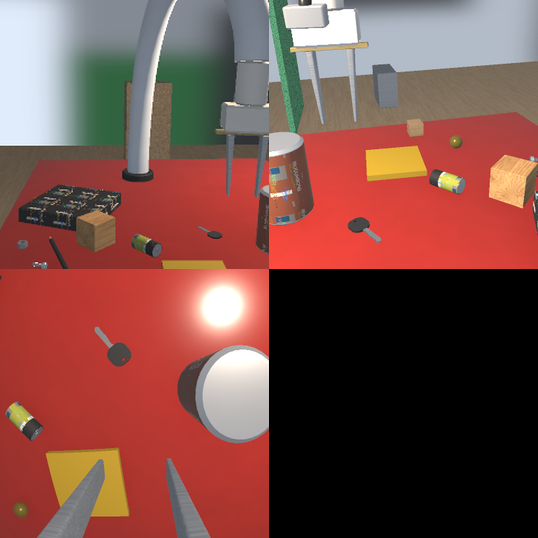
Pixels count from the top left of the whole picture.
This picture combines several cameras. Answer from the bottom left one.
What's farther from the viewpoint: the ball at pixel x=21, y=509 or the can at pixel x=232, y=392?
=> ball
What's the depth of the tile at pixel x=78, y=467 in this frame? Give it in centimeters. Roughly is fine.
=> 26
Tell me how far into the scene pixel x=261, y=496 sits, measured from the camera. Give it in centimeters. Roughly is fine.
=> 25
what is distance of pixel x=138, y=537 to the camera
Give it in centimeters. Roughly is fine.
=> 28
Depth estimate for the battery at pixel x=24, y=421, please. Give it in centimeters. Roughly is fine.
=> 24
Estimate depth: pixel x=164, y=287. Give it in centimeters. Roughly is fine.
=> 23
